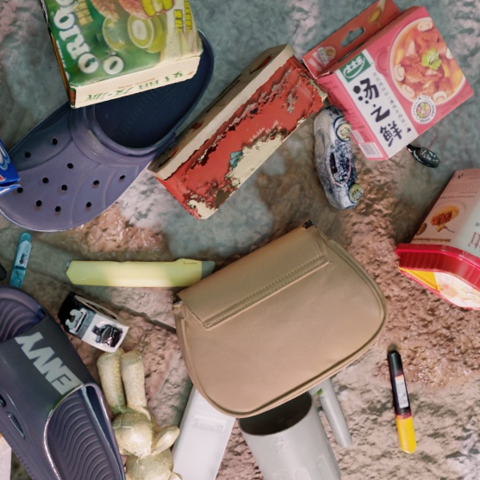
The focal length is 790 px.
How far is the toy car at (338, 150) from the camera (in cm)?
79.3
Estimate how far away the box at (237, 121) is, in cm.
74.8
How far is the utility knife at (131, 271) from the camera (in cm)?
80.1
